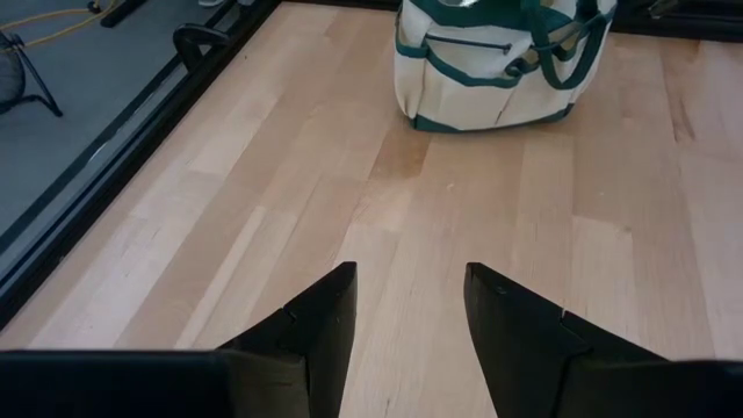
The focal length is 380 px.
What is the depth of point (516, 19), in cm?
28.9
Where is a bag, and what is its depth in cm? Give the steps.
Location: (496, 57)
Endpoints: (395, 66), (597, 66)
Size in the image = 597 - 395 = 202 px
Actual size: about 18.0 cm
Distance from the camera = focal length * actual size / size in the image = 380 * 18.0 / 202 = 33.9 cm
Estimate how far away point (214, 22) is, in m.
2.254
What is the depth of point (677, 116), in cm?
39.0
